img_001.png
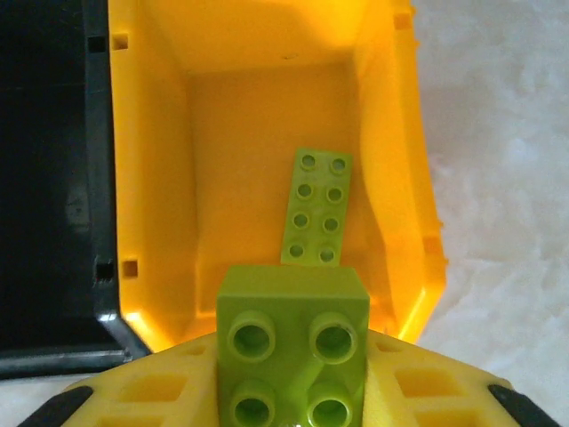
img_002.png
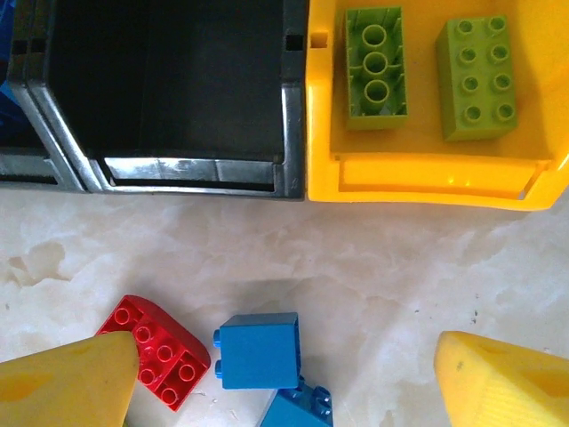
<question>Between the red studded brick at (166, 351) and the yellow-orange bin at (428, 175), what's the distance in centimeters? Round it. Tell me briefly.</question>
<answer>Estimated: 17 centimeters.</answer>
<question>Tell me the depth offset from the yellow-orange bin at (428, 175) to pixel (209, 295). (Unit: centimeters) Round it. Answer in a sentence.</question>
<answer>It's 5 centimeters farther away.</answer>
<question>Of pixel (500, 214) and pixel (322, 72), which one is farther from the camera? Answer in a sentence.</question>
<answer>That would be pixel (500, 214).</answer>
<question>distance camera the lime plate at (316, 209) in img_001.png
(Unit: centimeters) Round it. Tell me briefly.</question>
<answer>19 centimeters or so.</answer>
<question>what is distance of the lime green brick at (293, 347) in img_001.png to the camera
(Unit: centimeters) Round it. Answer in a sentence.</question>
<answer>The depth is 7 centimeters.</answer>
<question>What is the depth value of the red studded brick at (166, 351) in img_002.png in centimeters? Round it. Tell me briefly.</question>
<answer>19 centimeters, roughly.</answer>
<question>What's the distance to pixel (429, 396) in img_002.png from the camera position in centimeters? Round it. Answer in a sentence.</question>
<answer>It's about 19 centimeters away.</answer>
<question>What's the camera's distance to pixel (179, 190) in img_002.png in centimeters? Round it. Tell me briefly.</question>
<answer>Roughly 19 centimeters from the viewpoint.</answer>
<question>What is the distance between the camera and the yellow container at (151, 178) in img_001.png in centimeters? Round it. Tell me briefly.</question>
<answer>About 14 centimeters.</answer>
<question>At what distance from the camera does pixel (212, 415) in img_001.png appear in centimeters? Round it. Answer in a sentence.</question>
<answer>It's about 7 centimeters away.</answer>
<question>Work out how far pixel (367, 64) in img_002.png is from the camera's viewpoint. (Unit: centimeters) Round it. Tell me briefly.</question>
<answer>19 centimeters.</answer>
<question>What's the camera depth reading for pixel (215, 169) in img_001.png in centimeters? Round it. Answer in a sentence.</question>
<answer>It's roughly 21 centimeters from the lens.</answer>
